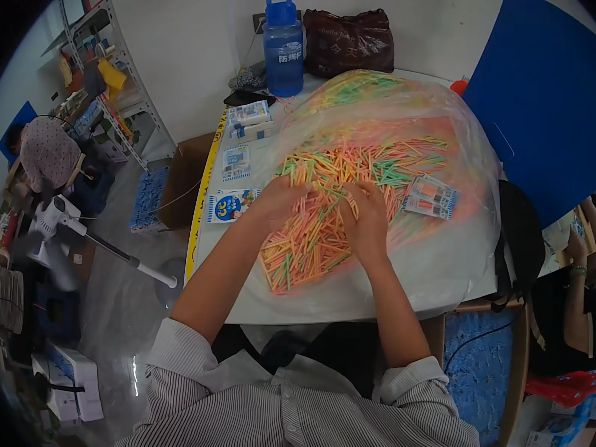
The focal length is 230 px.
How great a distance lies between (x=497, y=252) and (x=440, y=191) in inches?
8.17

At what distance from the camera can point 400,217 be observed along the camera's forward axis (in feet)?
1.391

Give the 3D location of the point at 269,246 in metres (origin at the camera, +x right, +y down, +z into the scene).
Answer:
(-0.051, 0.041, 0.405)

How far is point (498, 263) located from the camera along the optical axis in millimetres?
363

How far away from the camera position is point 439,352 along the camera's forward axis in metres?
0.394

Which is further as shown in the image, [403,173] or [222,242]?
[403,173]

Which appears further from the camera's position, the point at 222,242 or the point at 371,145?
the point at 371,145

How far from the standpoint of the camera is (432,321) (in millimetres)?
425

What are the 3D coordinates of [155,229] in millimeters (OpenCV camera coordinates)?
(-771, 21, 1060)

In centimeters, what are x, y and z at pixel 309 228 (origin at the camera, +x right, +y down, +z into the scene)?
(2.0, 0.9, 41.0)

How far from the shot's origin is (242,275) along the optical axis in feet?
0.965

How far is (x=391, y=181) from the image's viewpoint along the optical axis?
44.6 centimetres

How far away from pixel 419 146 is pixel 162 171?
128.6 centimetres

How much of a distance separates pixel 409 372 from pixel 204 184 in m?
0.533

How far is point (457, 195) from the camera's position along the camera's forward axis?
0.408 meters

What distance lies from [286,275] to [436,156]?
49.3cm

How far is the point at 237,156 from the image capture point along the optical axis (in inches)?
20.54

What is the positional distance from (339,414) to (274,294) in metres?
0.220

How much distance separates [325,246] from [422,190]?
24.3 cm

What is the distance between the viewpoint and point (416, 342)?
0.269 meters
